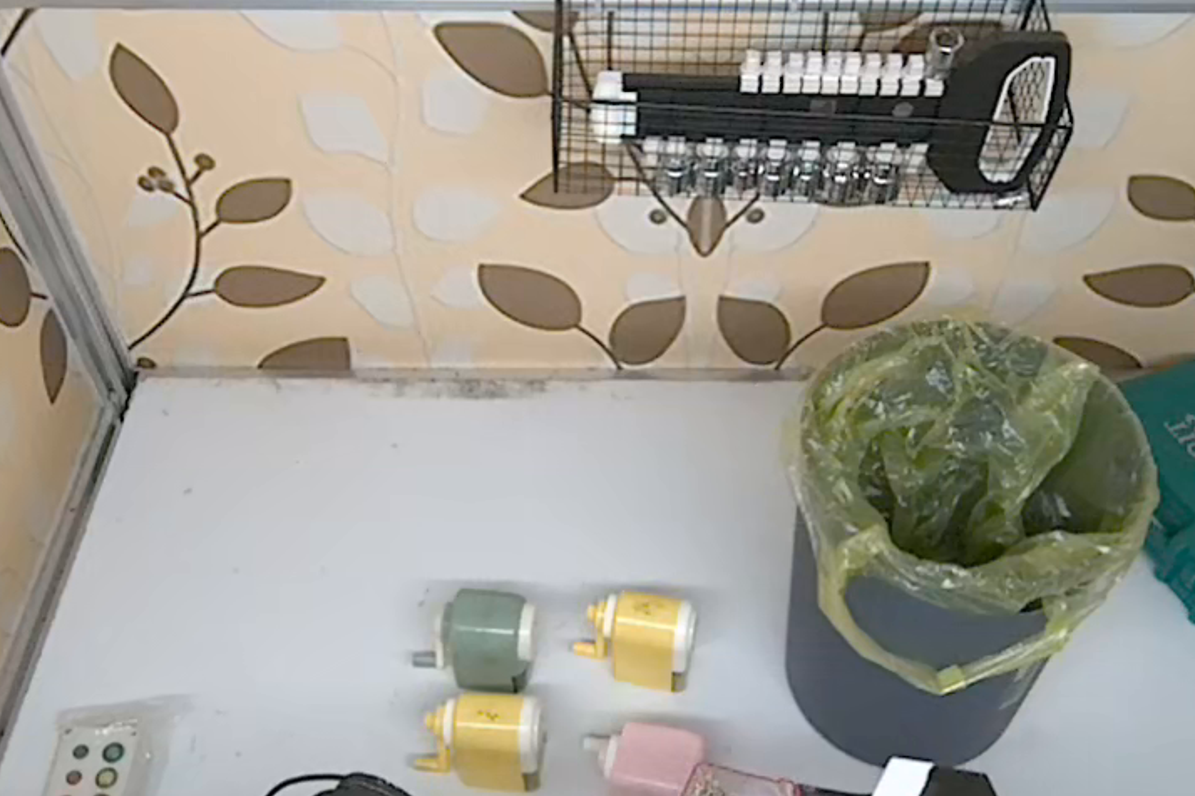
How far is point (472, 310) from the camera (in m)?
1.197
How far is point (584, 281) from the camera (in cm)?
118.0
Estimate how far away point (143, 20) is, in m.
0.979
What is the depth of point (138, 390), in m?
1.238
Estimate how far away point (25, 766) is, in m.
0.962
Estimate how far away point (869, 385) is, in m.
0.864
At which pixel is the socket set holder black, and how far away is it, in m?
(789, 127), 0.857 m
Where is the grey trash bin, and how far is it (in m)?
(862, 713), 0.987 m
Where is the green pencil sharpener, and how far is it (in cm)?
(487, 636), 96.3 cm
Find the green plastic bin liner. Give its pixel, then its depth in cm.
(1008, 465), 82.4 cm
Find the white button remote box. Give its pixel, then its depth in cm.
(96, 766), 92.9 cm
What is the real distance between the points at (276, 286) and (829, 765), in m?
0.678
